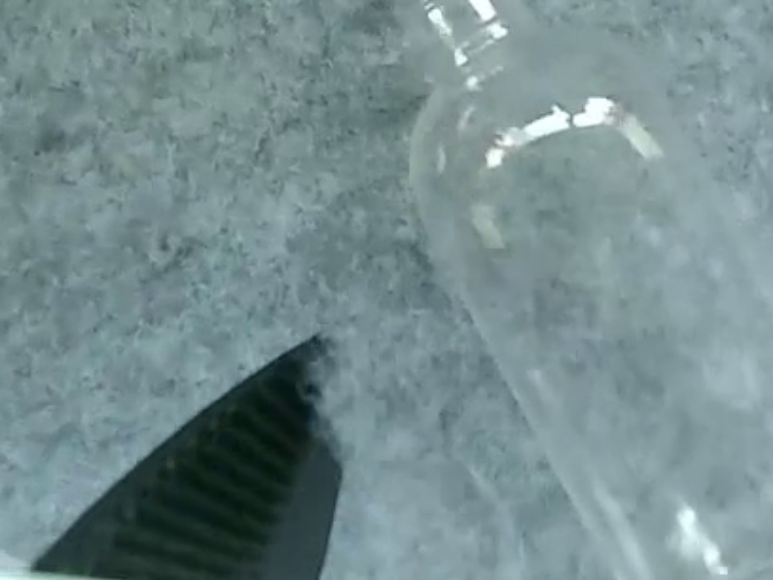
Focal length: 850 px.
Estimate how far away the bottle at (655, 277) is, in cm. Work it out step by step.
True size ≈ 5.1 cm
Edges: (498, 365), (744, 229)
Size in pixels = √((744 - 498)² + (365 - 229)²) = 281 px
Distance = focal length · true size / size in pixels = 850 · 5.1 / 281 = 15.4 cm
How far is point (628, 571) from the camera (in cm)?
14.5
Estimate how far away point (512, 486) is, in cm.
14.4
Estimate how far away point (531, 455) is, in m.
0.145
